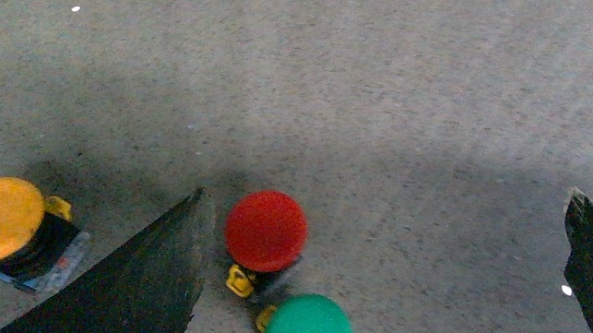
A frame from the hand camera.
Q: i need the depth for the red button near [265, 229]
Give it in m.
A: 0.196m
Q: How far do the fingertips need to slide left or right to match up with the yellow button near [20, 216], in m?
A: 0.148m to the left
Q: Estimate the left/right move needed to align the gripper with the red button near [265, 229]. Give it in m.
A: 0.046m to the left
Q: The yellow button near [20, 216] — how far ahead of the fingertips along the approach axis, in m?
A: 0.059m
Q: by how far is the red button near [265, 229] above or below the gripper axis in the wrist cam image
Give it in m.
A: 0.074m down
